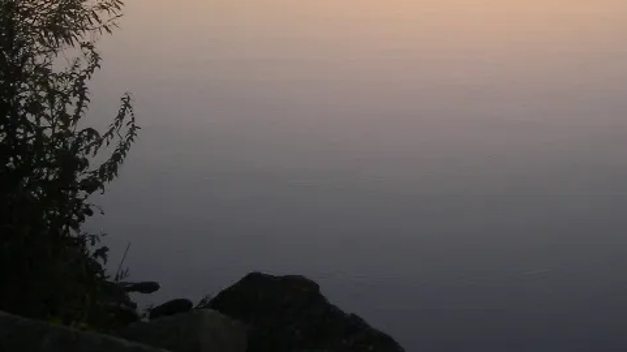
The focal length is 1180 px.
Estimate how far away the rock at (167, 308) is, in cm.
762.1
